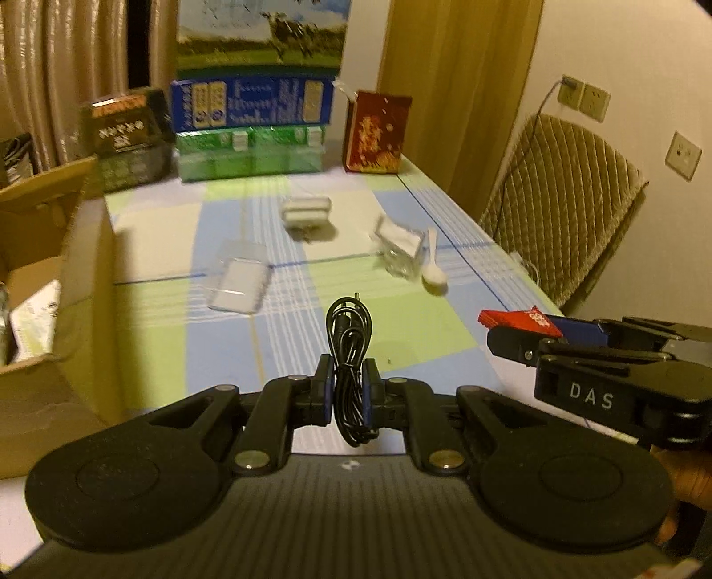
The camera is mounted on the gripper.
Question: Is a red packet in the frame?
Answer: yes

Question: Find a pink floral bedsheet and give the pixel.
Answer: not visible

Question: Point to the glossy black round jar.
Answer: glossy black round jar not found

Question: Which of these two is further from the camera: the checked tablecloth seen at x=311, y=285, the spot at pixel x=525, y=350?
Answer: the checked tablecloth seen at x=311, y=285

